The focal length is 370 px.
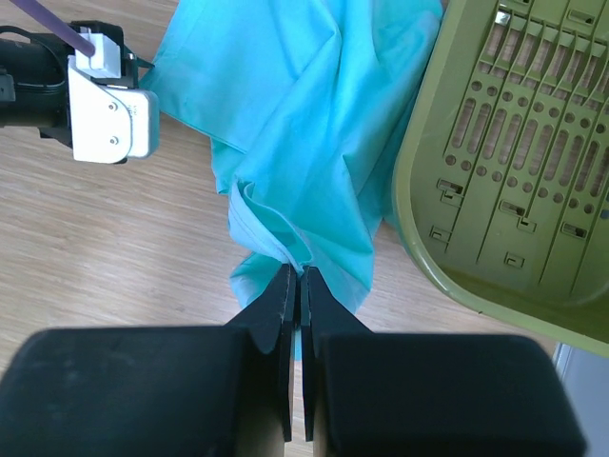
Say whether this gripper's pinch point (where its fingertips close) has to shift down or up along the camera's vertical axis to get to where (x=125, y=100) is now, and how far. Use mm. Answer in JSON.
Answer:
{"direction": "up", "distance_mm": 93}

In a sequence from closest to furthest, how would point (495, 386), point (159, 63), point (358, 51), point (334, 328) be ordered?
point (495, 386) → point (334, 328) → point (358, 51) → point (159, 63)

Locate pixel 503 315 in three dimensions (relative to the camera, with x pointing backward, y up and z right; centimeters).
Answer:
(-21.4, -5.1, 11.5)

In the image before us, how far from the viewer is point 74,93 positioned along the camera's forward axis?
211 millimetres

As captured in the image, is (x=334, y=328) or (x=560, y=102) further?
(x=560, y=102)

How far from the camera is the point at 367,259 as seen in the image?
0.282 m

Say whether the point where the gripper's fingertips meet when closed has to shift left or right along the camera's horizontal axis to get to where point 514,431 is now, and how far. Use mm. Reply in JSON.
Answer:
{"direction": "right", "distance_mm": 19}

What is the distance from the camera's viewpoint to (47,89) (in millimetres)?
248

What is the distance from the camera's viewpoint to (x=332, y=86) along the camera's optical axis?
1.154ft

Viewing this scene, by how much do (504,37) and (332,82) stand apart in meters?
0.174

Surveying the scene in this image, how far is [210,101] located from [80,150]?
179 millimetres

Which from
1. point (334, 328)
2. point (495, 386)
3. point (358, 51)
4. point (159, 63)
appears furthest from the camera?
point (159, 63)

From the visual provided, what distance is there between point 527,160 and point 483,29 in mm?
135

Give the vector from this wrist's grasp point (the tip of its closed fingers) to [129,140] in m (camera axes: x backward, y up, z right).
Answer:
(-0.075, 0.071, -0.104)

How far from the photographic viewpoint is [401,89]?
13.52 inches

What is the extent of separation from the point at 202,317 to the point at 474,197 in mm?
299

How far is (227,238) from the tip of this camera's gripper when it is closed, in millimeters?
250

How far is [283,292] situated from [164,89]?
0.335m

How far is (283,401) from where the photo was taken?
0.063 metres

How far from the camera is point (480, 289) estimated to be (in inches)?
13.30

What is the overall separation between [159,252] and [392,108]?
0.274 meters

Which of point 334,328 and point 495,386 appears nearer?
point 495,386

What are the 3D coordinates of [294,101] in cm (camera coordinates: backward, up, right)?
(-34.4, 11.7, -1.1)

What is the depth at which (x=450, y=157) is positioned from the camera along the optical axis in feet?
1.188

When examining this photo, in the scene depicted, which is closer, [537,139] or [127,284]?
[537,139]

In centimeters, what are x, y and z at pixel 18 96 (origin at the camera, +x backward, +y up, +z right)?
(-23.8, 8.5, -18.5)

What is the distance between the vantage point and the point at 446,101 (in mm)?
361
